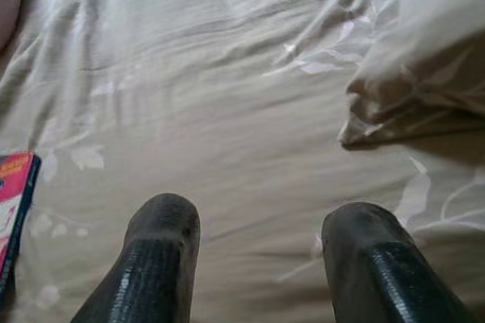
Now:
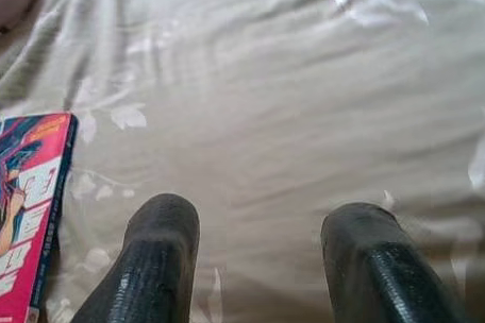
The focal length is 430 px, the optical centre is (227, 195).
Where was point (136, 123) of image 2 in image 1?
[94, 164]
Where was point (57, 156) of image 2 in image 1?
[18, 195]
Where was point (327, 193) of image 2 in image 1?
[263, 236]
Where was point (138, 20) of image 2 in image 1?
[104, 64]
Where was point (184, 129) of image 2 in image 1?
[137, 170]
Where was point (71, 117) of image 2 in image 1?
[34, 157]
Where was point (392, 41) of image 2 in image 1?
[334, 90]
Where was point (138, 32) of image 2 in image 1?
[103, 75]
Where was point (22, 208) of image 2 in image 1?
out of view
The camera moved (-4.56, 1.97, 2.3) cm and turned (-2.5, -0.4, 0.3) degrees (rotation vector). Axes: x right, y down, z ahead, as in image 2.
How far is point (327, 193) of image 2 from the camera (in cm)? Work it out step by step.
Same point in image 1: (263, 236)
Lens distortion: small
With the camera's turn undone = (263, 236) rotated by (2.5, 0.4, -0.3) degrees = (266, 217)
Shift in x = 266 - 327 = -61 px
Pixels from centre = 266 - 227 = 39 px
Depth = (focal length * move right - pixels from centre * move ahead) / shift = (430 * (-4.56) - 39 * 2.3) / (-61) = (-1960.8 - 89.7) / (-61) = -2050.5 / (-61) = 33.6 cm
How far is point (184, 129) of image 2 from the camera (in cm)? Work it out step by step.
Same point in image 1: (137, 170)
Lens distortion: small
With the camera's turn undone = (137, 170) rotated by (2.5, 0.4, -0.3) degrees = (140, 152)
Shift in x = 140 - 184 = -44 px
Pixels from centre = 140 - 227 = -87 px
Depth = (focal length * move right - pixels from centre * move ahead) / shift = (430 * (-4.56) - (-87) * 2.3) / (-44) = (-1960.8 - (-200.1)) / (-44) = -1760.7 / (-44) = 40.0 cm
